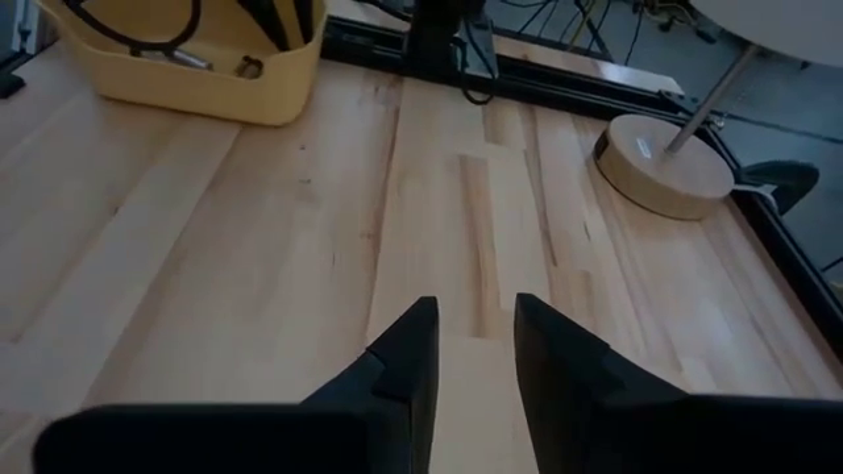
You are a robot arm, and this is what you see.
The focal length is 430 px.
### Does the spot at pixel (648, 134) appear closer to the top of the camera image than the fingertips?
yes

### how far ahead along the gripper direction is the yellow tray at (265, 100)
0.294 meters

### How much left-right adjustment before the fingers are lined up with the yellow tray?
0.149 meters to the left

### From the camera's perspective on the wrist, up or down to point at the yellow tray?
up

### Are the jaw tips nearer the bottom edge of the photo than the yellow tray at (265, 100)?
yes

